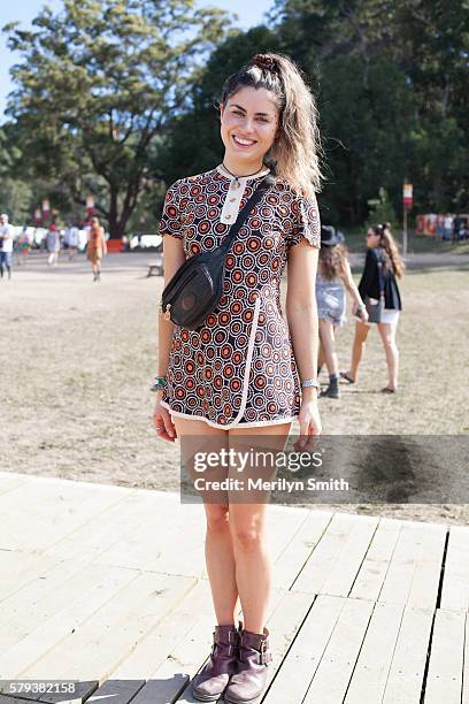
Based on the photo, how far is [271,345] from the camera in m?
2.56

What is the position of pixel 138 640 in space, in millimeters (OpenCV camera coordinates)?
(-352, 1056, 3059)

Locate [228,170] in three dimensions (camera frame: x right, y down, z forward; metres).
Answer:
(-0.02, -0.57, 2.63)

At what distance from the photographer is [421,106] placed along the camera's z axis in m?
48.1

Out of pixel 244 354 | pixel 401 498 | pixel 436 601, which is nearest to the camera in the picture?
pixel 244 354

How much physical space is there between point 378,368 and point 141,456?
465 cm

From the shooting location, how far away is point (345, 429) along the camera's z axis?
719 centimetres

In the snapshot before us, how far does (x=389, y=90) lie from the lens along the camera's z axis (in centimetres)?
4381

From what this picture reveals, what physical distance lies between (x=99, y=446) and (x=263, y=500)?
4028 mm

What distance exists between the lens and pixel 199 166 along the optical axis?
149 feet

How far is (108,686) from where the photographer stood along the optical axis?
2762 millimetres

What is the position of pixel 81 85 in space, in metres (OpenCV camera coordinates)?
(-8.74, -15.16, 47.53)

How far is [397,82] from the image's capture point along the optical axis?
4416cm

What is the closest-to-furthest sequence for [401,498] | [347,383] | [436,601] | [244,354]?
[244,354] < [436,601] < [401,498] < [347,383]

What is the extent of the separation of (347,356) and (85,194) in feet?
164

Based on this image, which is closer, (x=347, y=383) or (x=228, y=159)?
(x=228, y=159)

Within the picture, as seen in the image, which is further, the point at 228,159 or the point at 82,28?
the point at 82,28

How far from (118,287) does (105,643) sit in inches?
808

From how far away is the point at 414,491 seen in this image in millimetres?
5469

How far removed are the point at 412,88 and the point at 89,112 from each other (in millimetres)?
18649

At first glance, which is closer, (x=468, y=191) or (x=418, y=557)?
(x=418, y=557)

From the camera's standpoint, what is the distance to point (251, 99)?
2.56 metres

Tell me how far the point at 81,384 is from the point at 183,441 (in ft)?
21.8
